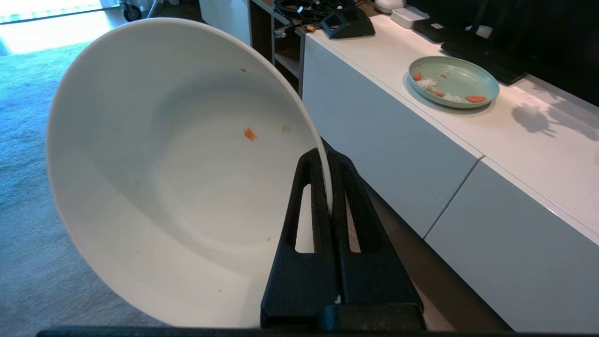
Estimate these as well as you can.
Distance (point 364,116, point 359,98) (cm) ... 4.8
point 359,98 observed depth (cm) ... 78.1
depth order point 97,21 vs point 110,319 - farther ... point 97,21
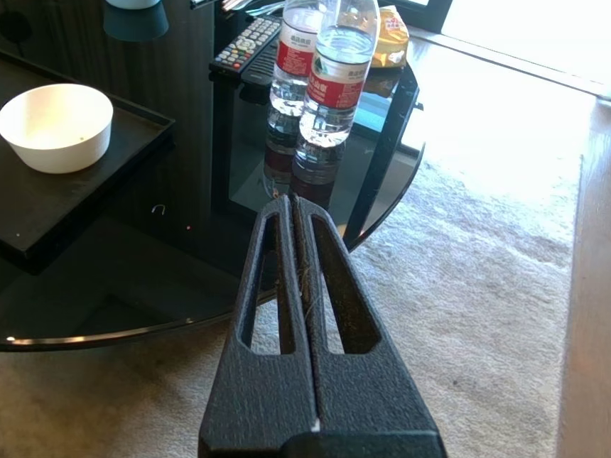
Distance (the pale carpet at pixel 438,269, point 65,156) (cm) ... 84.9
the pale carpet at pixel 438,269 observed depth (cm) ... 108.1
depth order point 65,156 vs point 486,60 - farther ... point 486,60
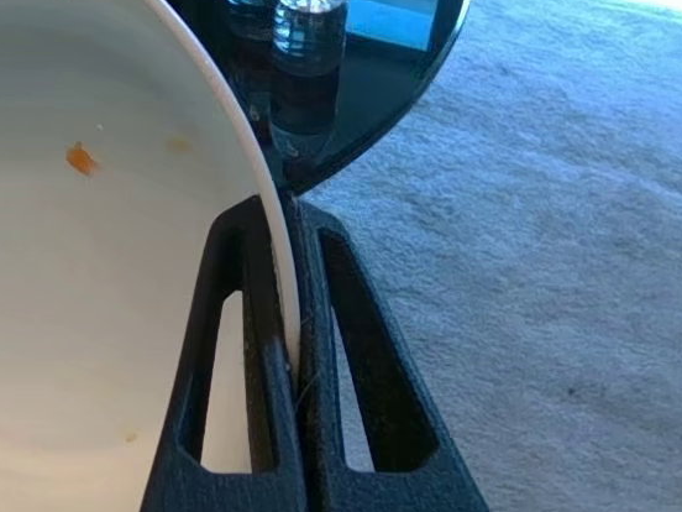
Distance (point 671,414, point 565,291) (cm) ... 19.7
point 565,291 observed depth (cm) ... 109.7
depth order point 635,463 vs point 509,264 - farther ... point 509,264
